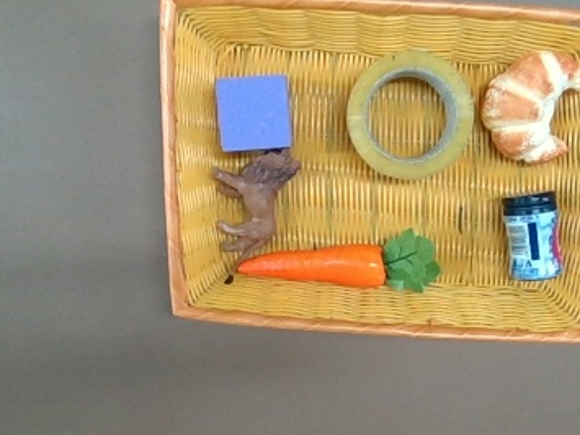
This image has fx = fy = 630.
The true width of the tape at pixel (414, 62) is 0.110 m.
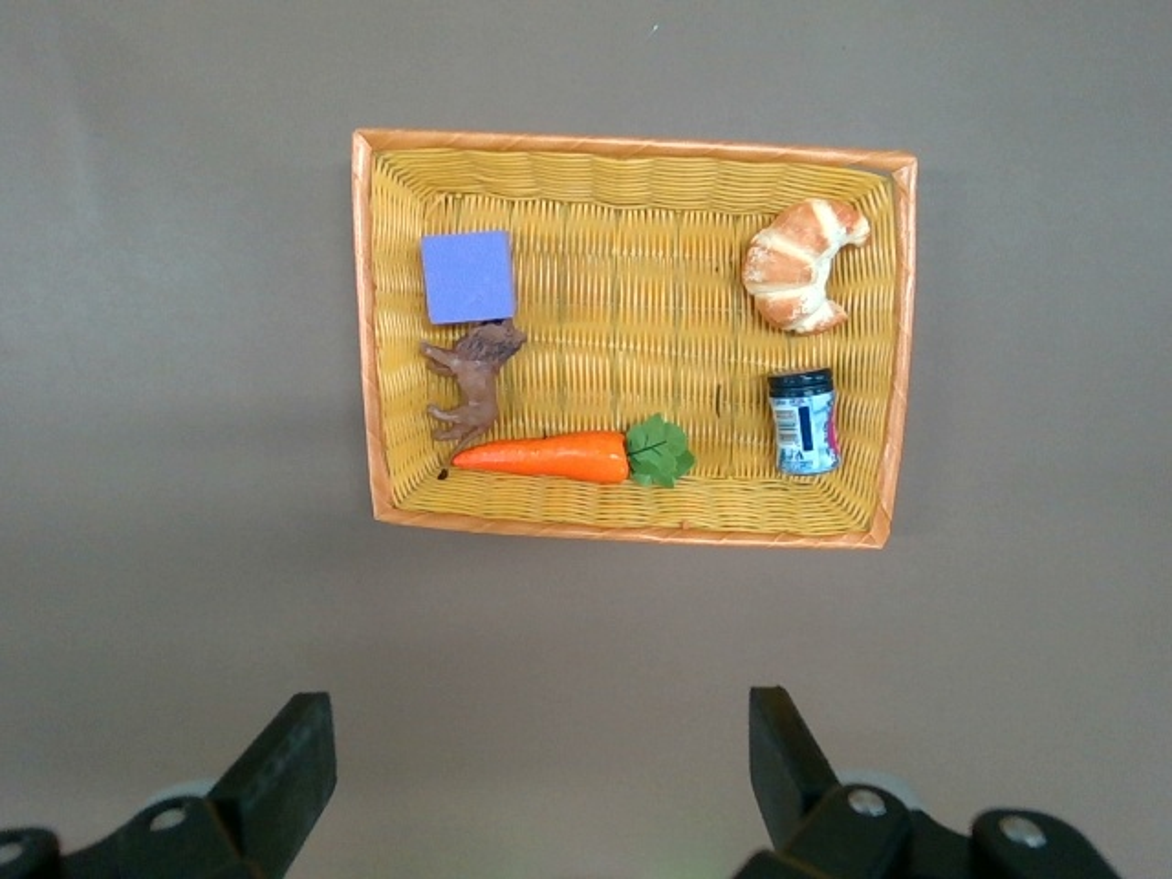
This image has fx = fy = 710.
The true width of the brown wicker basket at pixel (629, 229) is 0.393 m.
